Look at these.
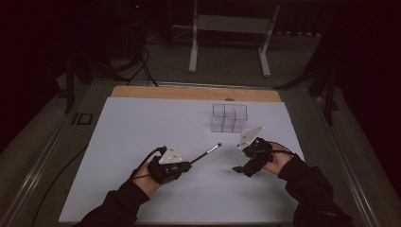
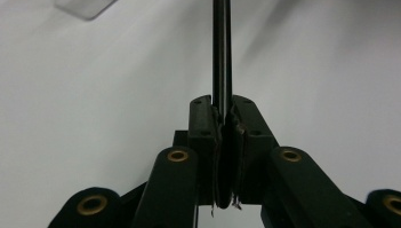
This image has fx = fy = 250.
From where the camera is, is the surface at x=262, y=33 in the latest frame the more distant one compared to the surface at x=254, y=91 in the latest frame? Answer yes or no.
Yes
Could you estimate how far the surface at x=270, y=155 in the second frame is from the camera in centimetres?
Close to 7.2cm.
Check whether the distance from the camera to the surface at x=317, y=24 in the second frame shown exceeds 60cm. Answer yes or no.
No
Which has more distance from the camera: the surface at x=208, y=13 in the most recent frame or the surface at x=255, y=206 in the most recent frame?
The surface at x=208, y=13 in the most recent frame is farther.
